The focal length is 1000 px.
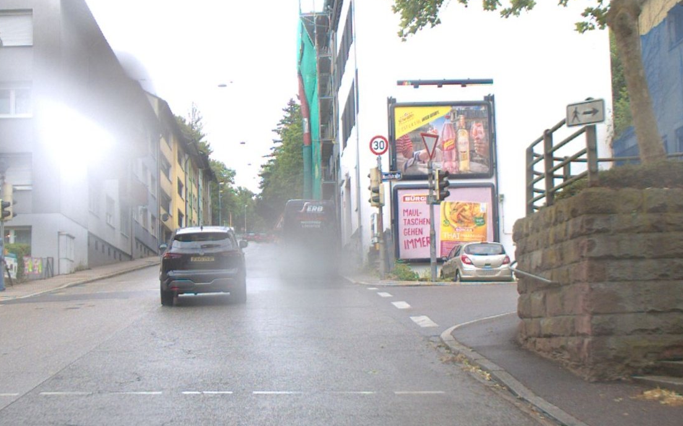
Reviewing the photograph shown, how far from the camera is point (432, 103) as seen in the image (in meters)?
39.1

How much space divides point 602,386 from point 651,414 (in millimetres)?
1707

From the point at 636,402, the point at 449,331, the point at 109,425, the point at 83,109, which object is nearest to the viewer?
the point at 109,425

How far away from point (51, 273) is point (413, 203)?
14366 mm

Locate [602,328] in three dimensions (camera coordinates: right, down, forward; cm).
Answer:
(261, 111, 1027)

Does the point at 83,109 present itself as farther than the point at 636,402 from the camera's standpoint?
Yes

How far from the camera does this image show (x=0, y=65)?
129 feet

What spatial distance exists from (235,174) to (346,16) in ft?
82.5

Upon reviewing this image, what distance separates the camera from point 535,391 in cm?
982

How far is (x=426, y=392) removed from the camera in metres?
9.77

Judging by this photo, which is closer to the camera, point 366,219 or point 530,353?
point 530,353

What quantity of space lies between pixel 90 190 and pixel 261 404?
37982mm

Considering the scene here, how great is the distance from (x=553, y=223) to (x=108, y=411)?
561cm

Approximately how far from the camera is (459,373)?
11154 millimetres

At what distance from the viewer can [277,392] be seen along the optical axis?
9.74 meters

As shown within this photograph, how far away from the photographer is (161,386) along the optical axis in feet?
32.9

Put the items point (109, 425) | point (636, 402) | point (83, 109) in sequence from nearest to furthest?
point (109, 425) < point (636, 402) < point (83, 109)

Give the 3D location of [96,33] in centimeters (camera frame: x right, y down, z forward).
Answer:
(-1118, -785, 4517)

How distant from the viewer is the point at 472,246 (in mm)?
31764

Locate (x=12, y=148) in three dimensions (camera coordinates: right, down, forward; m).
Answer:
(-13.12, -2.49, 39.08)

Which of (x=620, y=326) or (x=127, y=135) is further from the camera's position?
(x=127, y=135)

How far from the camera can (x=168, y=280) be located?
2010cm

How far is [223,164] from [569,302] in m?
10.5
